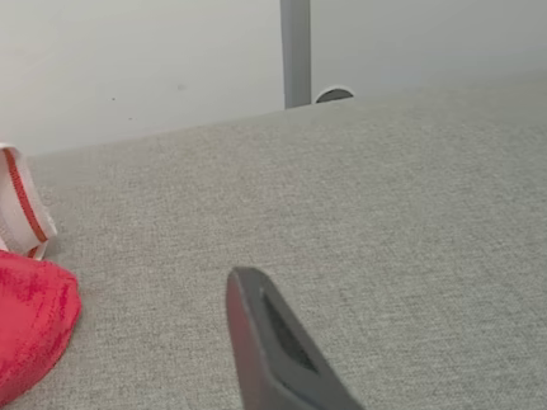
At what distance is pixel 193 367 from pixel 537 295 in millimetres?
126

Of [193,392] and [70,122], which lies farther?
[70,122]

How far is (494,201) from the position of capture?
312mm

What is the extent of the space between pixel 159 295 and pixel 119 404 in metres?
0.054

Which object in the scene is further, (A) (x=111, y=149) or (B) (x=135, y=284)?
(A) (x=111, y=149)

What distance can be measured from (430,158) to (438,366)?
0.464ft

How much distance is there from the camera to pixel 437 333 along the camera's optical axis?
9.55 inches

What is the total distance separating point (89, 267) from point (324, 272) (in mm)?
98

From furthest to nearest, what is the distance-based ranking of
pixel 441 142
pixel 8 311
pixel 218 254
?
pixel 441 142, pixel 218 254, pixel 8 311

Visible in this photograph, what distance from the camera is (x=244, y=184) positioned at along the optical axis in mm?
327

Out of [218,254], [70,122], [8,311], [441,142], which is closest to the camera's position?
[8,311]

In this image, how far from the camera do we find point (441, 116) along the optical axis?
391mm

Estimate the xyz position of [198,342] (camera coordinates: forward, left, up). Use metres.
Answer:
(0.235, 0.028, -0.050)

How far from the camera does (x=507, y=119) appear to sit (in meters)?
0.386

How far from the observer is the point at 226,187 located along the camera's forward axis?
1.067 feet

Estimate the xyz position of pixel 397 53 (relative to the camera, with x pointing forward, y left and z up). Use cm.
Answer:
(63.4, -11.1, 14.1)

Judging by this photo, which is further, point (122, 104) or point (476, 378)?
point (122, 104)

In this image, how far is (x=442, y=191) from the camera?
1.051 ft

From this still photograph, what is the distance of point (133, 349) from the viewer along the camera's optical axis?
23.1 centimetres

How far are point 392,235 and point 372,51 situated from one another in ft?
1.221

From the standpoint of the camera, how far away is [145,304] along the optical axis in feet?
0.822

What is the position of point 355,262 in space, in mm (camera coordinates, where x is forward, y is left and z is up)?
(274, -31, -23)

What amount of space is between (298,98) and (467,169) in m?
0.311
